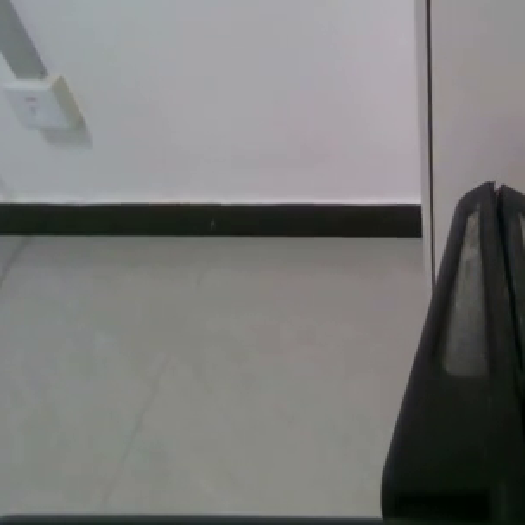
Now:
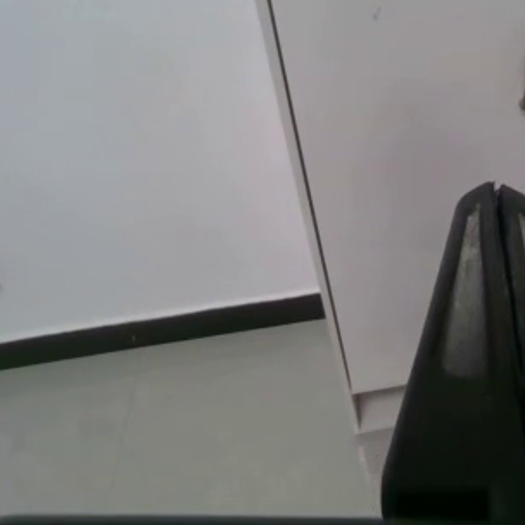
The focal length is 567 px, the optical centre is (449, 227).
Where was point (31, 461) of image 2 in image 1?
[92, 326]
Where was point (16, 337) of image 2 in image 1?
[99, 202]
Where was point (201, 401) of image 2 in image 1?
[269, 298]
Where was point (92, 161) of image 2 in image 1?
out of view
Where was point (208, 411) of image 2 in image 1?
[274, 310]
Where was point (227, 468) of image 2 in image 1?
[284, 371]
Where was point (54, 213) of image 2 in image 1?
[150, 57]
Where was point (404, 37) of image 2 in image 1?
out of view
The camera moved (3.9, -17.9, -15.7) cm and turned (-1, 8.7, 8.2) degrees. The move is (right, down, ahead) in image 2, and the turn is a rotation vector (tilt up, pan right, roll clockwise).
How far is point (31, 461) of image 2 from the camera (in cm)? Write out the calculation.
In image 1: (92, 326)
Lens distortion: small
With the camera's turn undone = (92, 326) rotated by (1, -8.7, -8.2) degrees = (-20, 389)
Parallax in y = 389 − 461 = -72 px
Pixels from centre = 389 − 227 = 162 px
Depth = (focal length × move down − pixels from centre × move ahead) / parallax = (567 × (-17.9) − 162 × (-15.7)) / (-72) = (-10149.3 − (-2543.4)) / (-72) = -7605.9 / (-72) = 105.6 cm
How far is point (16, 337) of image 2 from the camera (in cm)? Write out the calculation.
In image 1: (99, 202)
Lens distortion: small
With the camera's turn undone = (99, 202) rotated by (1, -8.7, -8.2) degrees = (-34, 251)
Parallax in y = 251 − 337 = -86 px
Pixels from centre = 251 − 227 = 24 px
Depth = (focal length × move down − pixels from centre × move ahead) / parallax = (567 × (-17.9) − 24 × (-15.7)) / (-86) = (-10149.3 − (-376.8)) / (-86) = -9772.5 / (-86) = 113.6 cm
